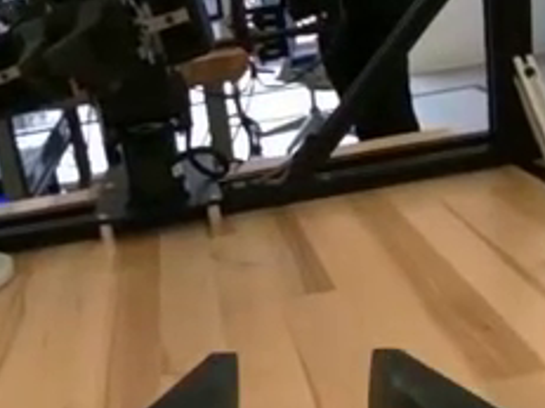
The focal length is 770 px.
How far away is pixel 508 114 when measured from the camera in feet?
2.581

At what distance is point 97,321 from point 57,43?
204 mm

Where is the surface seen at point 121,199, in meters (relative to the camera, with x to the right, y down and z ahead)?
(-0.154, -0.004, 0.775)

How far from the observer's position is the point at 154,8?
22.44 inches

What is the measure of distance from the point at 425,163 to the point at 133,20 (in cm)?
36.3

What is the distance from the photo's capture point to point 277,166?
81.3 centimetres

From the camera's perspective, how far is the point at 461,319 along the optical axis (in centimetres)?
49.9

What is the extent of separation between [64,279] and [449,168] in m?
0.403

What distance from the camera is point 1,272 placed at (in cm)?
66.5

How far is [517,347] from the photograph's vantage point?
1.501 ft

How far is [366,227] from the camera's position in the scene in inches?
26.98

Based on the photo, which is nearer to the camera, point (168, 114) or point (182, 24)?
point (182, 24)

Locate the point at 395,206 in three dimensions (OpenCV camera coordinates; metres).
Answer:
(0.115, 0.003, 0.731)

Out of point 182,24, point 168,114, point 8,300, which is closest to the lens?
point 182,24

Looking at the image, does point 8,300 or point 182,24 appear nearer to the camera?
point 182,24

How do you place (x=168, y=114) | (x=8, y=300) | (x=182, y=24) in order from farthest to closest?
(x=168, y=114)
(x=8, y=300)
(x=182, y=24)

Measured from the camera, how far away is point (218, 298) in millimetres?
581

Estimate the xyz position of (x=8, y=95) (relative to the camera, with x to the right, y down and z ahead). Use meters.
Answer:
(-0.211, -0.086, 0.605)

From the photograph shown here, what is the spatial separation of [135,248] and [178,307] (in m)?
0.150

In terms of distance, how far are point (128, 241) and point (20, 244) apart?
0.114 metres

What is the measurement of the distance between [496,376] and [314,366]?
10.7 cm

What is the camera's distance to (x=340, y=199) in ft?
2.521
